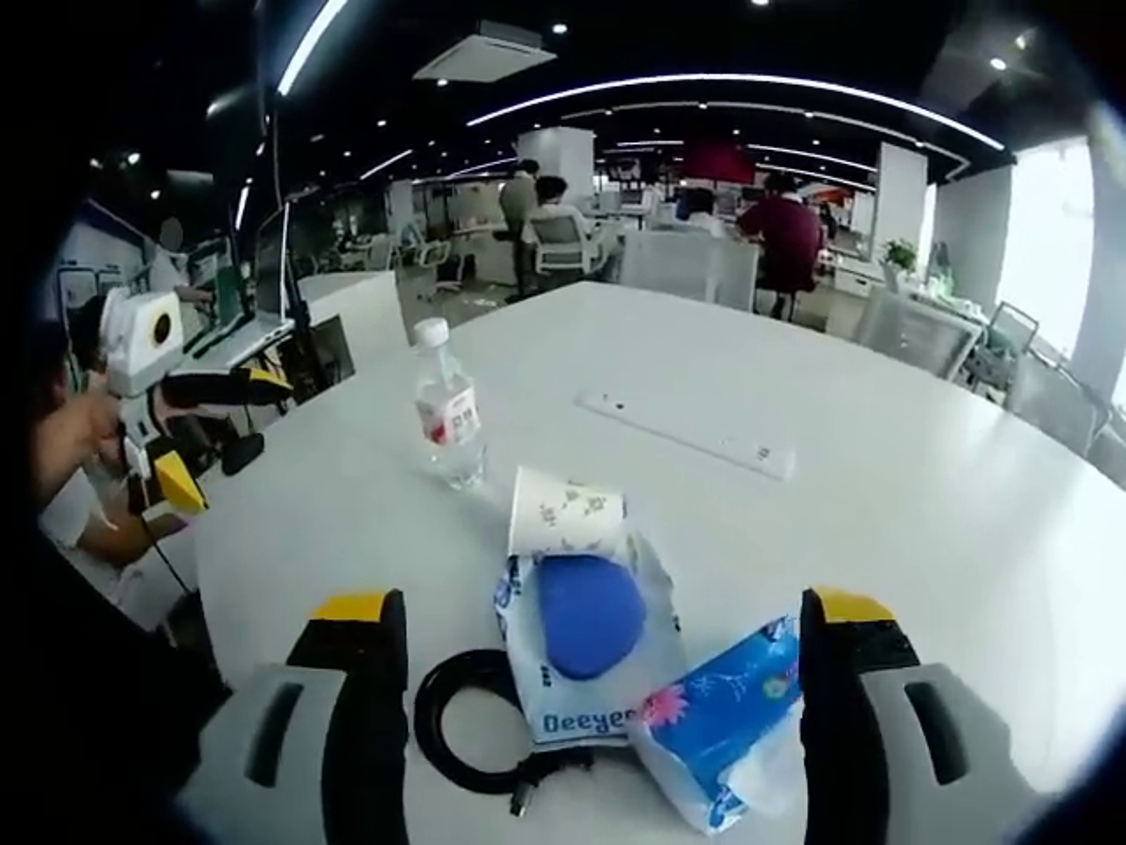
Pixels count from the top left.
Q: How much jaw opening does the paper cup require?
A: ~2.1 in
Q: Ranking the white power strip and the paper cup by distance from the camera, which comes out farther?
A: The white power strip
